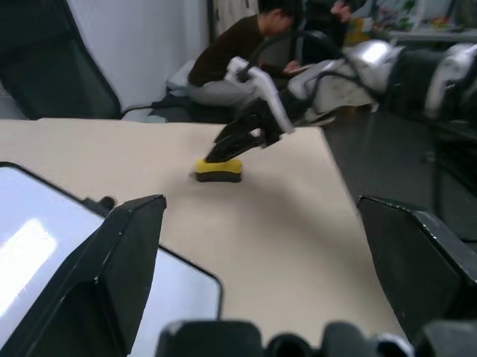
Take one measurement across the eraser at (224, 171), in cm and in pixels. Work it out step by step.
Physical size ≈ 6.7 cm
Opposite edges: (194, 171), (241, 171)
Size in pixels = 241 - 194 = 47 px
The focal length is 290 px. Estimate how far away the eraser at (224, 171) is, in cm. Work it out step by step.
Distance = focal length * physical size / size in pixels = 290 * 6.7 / 47 = 41.3 cm
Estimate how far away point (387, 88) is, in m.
0.297
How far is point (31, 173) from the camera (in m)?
0.221
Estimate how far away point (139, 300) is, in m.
0.076
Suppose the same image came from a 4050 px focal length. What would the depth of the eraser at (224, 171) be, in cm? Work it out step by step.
Distance = focal length * physical size / size in pixels = 4050 * 6.7 / 47 = 577.3 cm
